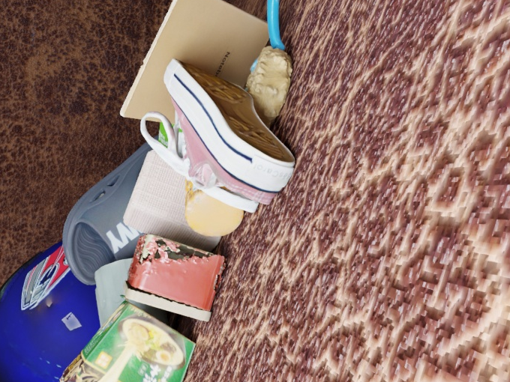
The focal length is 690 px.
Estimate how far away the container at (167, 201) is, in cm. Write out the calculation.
Opposite edges: (127, 205), (220, 239)
Actual span across the line of sight ≈ 11.8 cm
Span in pixels = √((220 − 127)² + (239 − 205)²) = 99 px
Distance = focal length × actual span ÷ span in pixels = 690 × 11.8 ÷ 99 = 82.2 cm
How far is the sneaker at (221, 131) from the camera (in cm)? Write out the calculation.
Opposite edges: (172, 59), (268, 203)
Actual span across the line of sight ≈ 15.7 cm
Span in pixels = √((268 − 172)² + (203 − 59)²) = 173 px
Distance = focal length × actual span ÷ span in pixels = 690 × 15.7 ÷ 173 = 62.6 cm
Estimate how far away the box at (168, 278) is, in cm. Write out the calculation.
Opposite edges: (130, 264), (216, 289)
Actual span across the line of sight ≈ 9.4 cm
Span in pixels = √((216 − 130)² + (289 − 264)²) = 90 px
Distance = focal length × actual span ÷ span in pixels = 690 × 9.4 ÷ 90 = 72.1 cm
